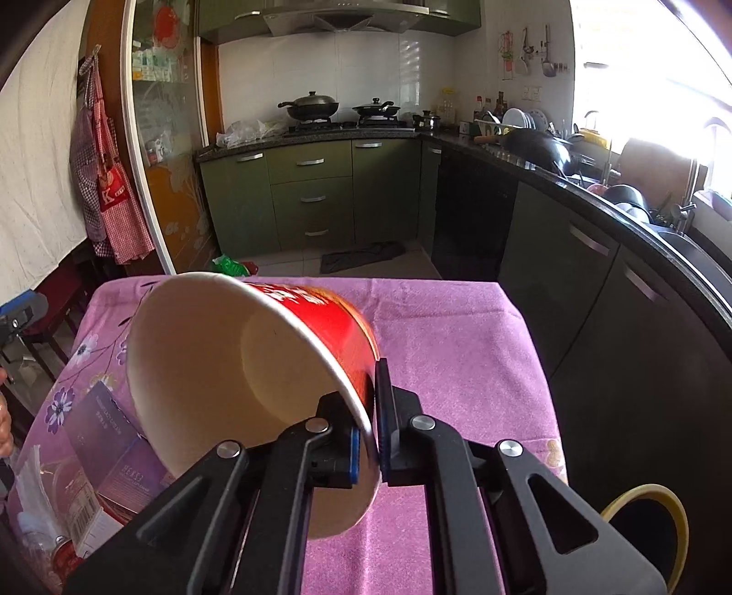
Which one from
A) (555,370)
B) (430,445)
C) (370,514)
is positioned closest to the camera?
(430,445)

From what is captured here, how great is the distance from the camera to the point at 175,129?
38.36 inches

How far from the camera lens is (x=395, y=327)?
0.256m

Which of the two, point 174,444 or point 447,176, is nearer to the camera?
point 174,444

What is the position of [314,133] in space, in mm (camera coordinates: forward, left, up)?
(1322, 265, 917)

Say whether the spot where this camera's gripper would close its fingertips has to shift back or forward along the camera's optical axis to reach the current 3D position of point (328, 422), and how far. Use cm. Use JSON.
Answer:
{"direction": "back", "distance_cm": 5.0}

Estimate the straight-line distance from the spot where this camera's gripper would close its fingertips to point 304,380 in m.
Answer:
0.047

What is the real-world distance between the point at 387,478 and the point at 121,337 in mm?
360

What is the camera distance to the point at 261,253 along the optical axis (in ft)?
5.424

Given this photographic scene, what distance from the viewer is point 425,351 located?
0.775 feet

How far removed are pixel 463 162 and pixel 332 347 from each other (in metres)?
1.164

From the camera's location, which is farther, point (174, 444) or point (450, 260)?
point (450, 260)

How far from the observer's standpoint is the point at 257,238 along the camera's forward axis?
62.57 inches

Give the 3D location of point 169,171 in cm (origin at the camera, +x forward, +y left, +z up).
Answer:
(98.5, 91.1, 61.3)

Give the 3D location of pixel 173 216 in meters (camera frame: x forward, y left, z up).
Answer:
(1.064, 0.896, 0.404)

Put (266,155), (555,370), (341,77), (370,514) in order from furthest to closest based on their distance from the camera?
(341,77)
(266,155)
(555,370)
(370,514)

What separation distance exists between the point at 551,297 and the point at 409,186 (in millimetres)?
1113

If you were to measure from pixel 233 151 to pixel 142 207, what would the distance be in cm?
64.3

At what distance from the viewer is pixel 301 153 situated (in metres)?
1.333

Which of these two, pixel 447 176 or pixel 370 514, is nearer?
pixel 370 514

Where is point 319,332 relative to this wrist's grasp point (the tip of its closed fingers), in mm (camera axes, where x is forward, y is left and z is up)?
(-44, 15, 27)

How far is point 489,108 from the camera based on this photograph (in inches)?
50.33

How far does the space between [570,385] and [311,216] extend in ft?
4.863

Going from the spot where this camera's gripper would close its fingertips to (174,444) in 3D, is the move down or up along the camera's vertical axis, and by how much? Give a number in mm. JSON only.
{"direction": "down", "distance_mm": 42}

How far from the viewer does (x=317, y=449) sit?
7.2 cm

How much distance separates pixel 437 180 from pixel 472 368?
128.8cm

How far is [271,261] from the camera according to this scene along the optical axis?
1701 millimetres
